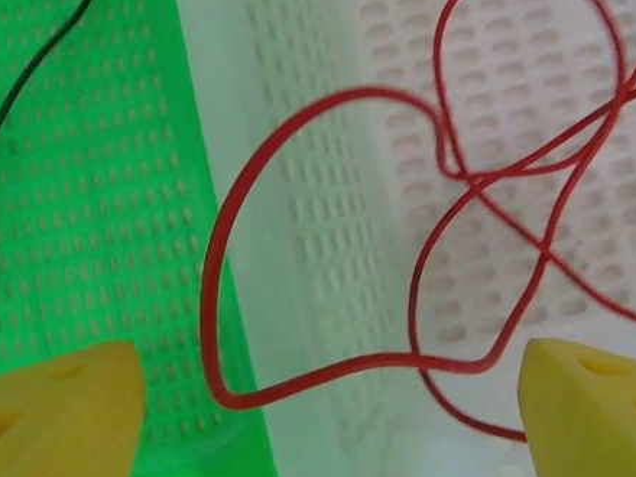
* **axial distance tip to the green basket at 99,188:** 0.137 m
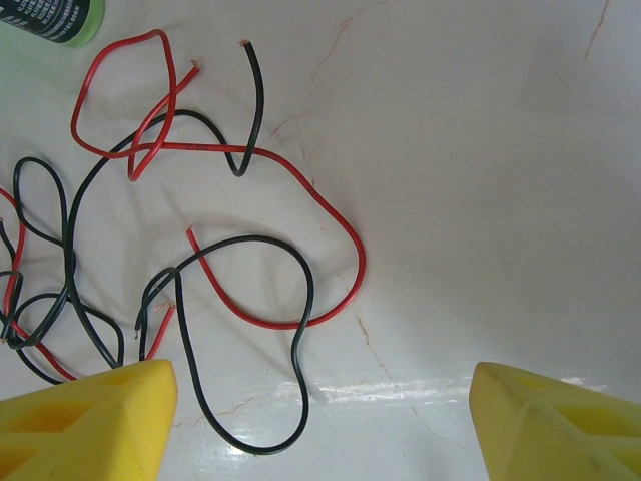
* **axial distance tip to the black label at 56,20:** 0.186 m
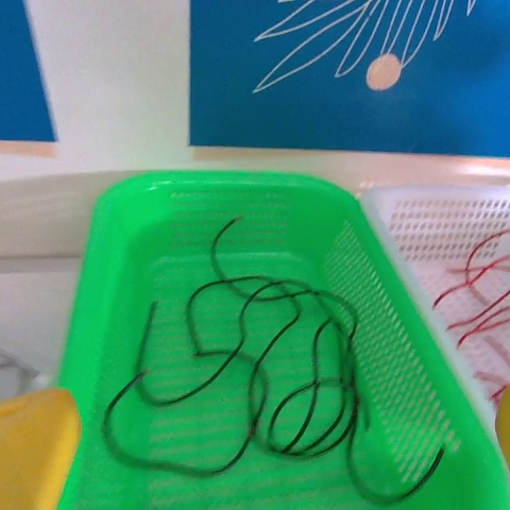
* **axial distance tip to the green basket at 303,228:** 0.380 m
